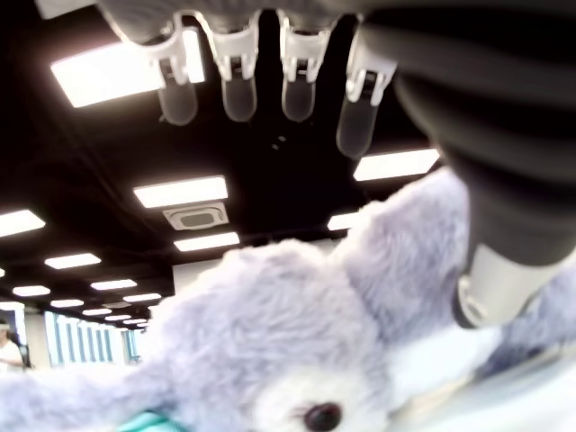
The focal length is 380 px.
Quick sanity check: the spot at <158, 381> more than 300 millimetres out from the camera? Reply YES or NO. NO
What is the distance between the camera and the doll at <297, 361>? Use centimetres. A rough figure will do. 12
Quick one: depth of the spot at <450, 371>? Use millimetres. 153
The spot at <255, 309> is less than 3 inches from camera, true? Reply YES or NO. NO
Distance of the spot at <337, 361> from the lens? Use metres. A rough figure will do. 0.12
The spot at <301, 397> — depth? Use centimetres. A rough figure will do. 12
